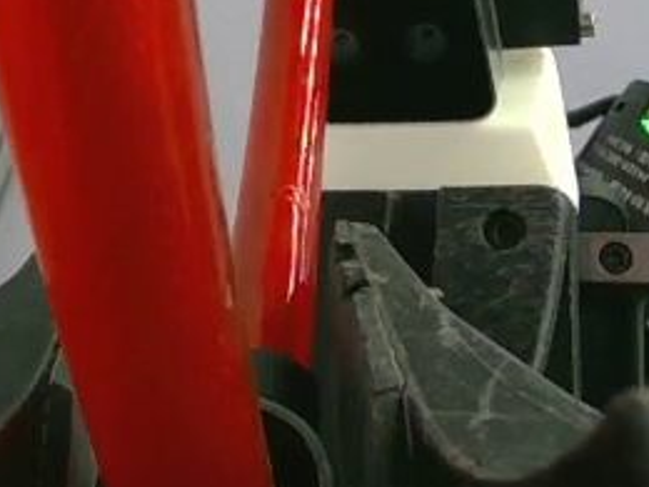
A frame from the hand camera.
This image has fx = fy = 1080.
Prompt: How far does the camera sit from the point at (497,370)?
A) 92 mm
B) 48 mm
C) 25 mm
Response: A) 92 mm

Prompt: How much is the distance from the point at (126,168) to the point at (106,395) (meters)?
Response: 0.018 m

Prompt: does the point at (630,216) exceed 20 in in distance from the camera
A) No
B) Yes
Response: A) No

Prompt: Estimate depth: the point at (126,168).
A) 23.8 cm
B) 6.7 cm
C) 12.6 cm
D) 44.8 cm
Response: B) 6.7 cm

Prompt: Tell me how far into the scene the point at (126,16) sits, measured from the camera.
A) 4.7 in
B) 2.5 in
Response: B) 2.5 in

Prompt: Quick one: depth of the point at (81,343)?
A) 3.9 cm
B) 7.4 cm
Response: B) 7.4 cm

